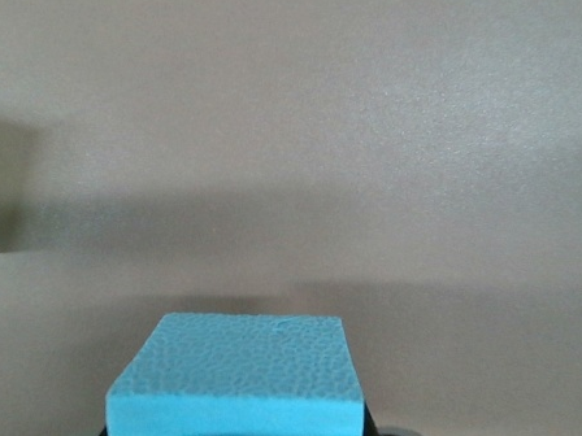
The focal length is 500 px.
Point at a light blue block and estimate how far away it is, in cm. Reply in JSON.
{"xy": [235, 413], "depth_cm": 11.6}
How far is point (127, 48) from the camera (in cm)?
22.4
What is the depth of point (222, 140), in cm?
22.5
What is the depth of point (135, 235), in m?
0.231
